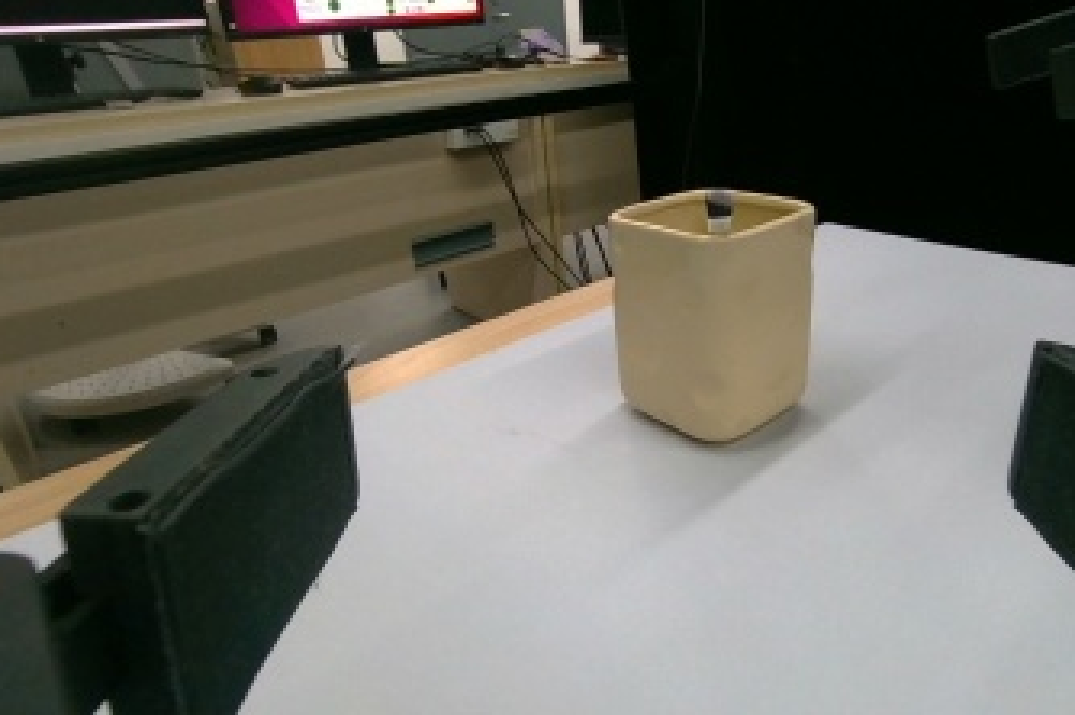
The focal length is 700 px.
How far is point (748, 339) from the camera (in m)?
0.321
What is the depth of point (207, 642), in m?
0.061
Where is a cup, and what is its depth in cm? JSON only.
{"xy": [712, 281], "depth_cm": 30.6}
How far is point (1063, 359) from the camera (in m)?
0.084
